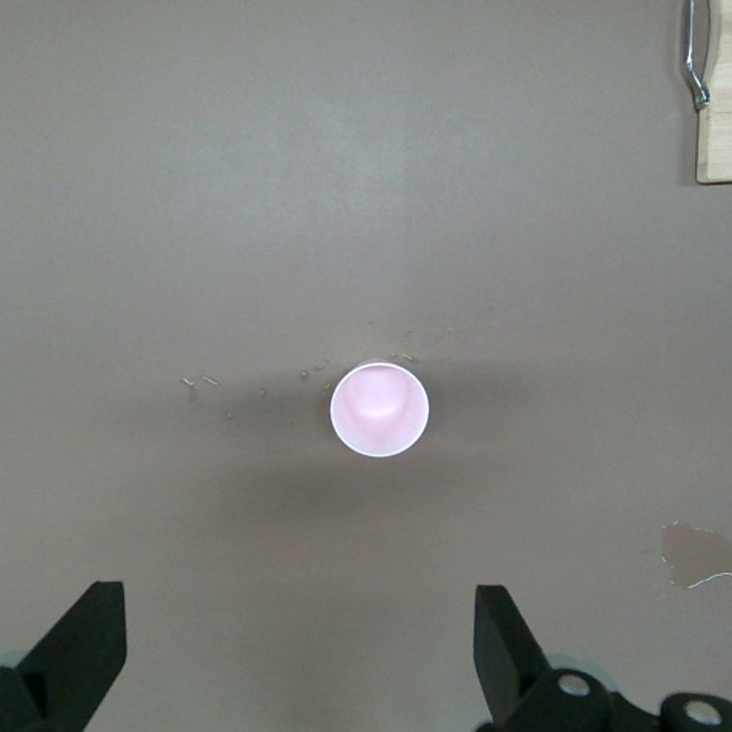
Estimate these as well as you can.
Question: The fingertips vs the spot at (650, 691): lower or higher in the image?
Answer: Higher.

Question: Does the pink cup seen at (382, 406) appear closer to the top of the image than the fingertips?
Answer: Yes.

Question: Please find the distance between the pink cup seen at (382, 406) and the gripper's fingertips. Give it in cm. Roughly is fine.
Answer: 37 cm.

